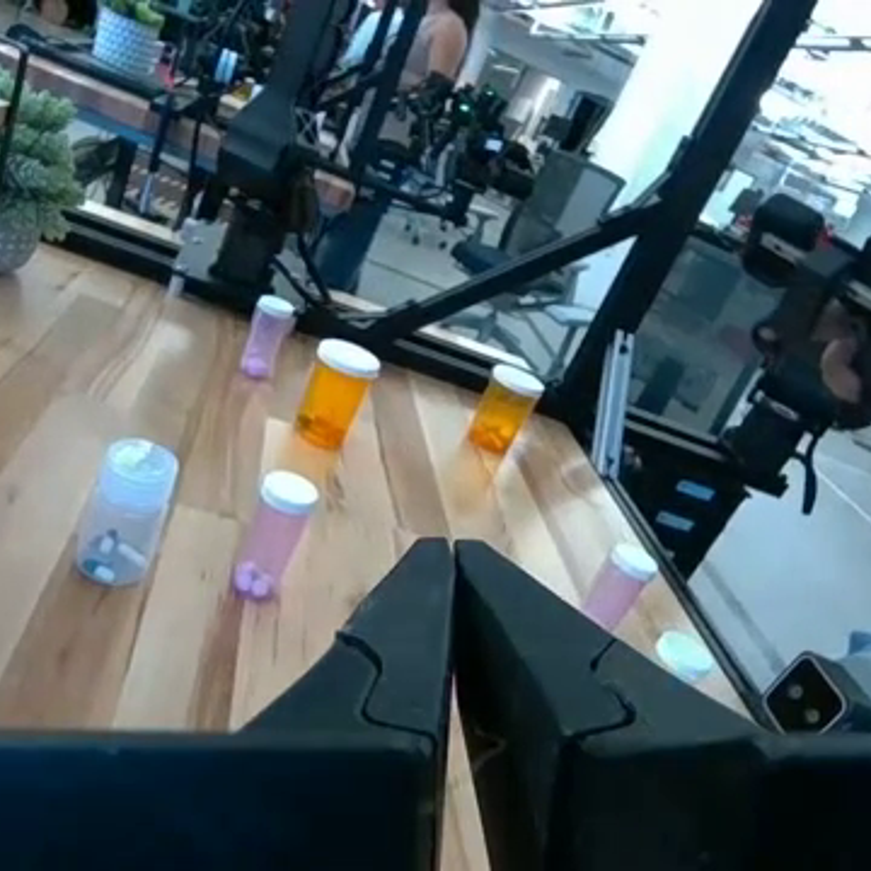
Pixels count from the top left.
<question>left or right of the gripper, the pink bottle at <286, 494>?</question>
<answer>The lateral correction needed for the pink bottle at <286, 494> is to the left.</answer>
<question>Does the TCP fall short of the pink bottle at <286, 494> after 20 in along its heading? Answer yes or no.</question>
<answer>No</answer>
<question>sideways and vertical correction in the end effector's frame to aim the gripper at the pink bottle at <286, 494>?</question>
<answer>The sideways and vertical offset from the gripper's axis to the pink bottle at <286, 494> is 2.4 in left and 3.8 in down.</answer>
